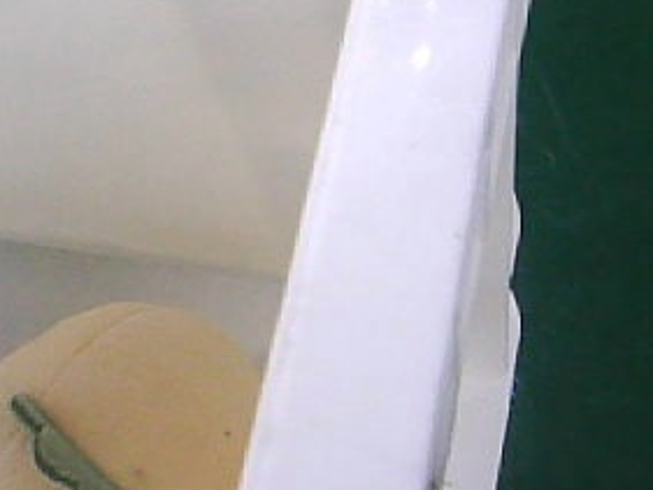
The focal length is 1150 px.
Comparing how far pixel (12,87) and pixel (347,233) are from the camera, the nearer is pixel (347,233).
Depth-wise, pixel (468,361) exceeds pixel (349,87) by twenty-one centimetres.
The distance from the camera to pixel (247,84) is twenty-three centimetres.
The camera sees pixel (500,42) at a depth of eleven centimetres.
In camera coordinates, pixel (338,421) has a depth of ten centimetres.
